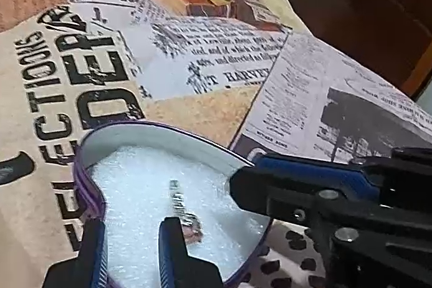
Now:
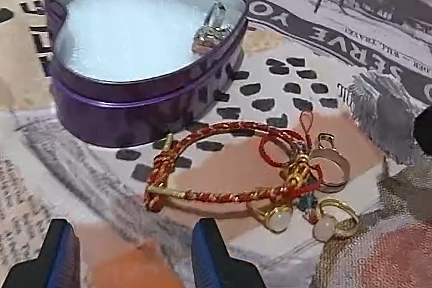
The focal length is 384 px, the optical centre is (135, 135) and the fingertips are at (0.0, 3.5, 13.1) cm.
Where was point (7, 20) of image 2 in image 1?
[28, 175]
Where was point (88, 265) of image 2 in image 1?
out of view
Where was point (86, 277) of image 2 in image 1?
out of view
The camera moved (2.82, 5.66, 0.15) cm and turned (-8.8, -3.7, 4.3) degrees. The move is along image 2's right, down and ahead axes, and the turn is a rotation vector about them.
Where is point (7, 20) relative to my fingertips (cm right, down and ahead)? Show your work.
Same point in image 1: (28, 175)
Lens distortion: too large to triangulate
Depth ≈ 19.9 cm
Right of the camera ≈ -7.2 cm
Down from the camera ≈ -6.4 cm
Offset = (right, down, depth) - fingertips = (-7.2, -6.4, 19.9) - (0.0, 3.5, 13.1) = (-7.2, -9.9, 6.8) cm
Between the fingers? no
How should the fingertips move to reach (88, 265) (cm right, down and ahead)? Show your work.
Same point in image 1: out of view, so can't triangulate
Depth ≈ 12.1 cm
Right of the camera ≈ -1.6 cm
Down from the camera ≈ 4.3 cm
Offset = (right, down, depth) - fingertips = (-1.6, 4.3, 12.1) - (0.0, 3.5, 13.1) = (-1.6, 0.8, -1.0) cm
Between the fingers? yes
